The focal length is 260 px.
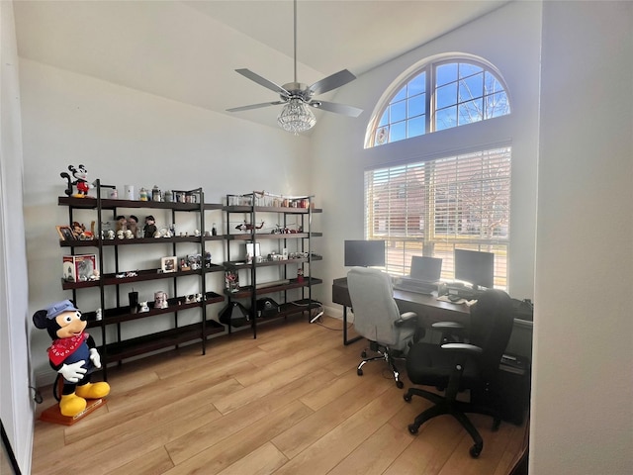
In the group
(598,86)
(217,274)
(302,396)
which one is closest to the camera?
(598,86)

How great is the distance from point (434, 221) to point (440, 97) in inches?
56.6

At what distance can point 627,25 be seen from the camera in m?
0.60

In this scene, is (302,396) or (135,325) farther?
(135,325)

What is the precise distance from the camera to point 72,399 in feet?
6.63

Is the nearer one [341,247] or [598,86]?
[598,86]

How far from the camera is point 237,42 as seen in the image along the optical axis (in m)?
2.71

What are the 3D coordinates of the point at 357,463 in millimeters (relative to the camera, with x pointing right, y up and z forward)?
(256, -1412, 1623)

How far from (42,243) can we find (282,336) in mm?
2630

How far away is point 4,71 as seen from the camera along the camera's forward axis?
5.12 feet

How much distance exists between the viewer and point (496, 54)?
8.23ft

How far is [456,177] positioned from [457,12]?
1.55m

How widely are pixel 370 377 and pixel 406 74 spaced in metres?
3.52

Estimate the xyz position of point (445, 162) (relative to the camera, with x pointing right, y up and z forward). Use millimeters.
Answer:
(1445, 836, 2908)

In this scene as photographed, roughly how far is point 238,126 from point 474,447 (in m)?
4.09

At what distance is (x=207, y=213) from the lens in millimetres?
3398

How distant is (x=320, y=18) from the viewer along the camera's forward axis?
251cm

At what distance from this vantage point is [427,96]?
310 cm

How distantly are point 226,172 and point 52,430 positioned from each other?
291 cm

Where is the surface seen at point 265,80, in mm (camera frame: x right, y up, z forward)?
(-341, 1051, 1741)

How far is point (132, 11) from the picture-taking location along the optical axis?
2213mm

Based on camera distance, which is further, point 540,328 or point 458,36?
point 458,36

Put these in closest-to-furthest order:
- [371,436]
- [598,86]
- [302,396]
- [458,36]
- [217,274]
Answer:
[598,86] < [371,436] < [302,396] < [458,36] < [217,274]
